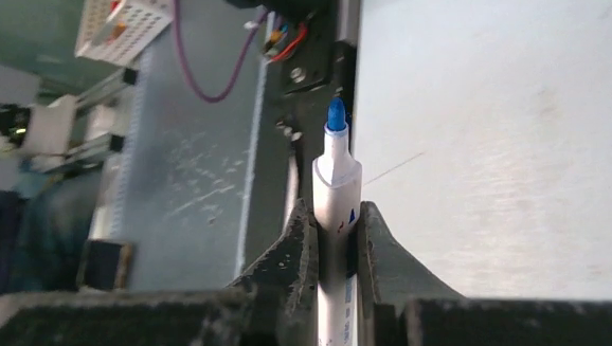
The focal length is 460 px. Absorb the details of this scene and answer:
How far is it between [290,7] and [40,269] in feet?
2.801

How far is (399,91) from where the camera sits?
0.371m

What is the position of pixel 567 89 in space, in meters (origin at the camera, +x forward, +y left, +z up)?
(0.269, -0.162, 0.052)

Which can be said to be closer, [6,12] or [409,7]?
[409,7]

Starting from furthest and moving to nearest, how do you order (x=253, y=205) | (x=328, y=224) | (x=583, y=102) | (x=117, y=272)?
(x=117, y=272)
(x=253, y=205)
(x=583, y=102)
(x=328, y=224)

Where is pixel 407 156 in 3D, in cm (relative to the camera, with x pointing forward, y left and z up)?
(35.2, -7.9, 1.3)

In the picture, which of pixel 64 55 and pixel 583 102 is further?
pixel 64 55

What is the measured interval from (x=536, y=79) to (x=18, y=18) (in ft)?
6.206

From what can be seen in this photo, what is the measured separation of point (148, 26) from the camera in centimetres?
76.0

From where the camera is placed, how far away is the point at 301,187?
43.5 centimetres

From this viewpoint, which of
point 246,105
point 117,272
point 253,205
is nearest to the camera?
point 253,205

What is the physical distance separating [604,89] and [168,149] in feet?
1.812

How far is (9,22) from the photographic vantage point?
170.2cm

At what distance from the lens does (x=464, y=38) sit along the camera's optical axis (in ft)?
1.093

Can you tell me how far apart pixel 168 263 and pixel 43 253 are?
569 mm

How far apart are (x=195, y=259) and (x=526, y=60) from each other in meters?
0.415

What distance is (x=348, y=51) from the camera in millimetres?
427

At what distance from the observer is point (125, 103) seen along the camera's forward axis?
83.8 cm

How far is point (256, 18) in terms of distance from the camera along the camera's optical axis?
1.843ft

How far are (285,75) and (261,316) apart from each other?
1.481ft

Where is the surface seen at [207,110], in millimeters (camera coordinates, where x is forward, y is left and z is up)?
(606, 128, 82)

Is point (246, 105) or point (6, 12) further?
point (6, 12)

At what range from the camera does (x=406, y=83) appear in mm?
368
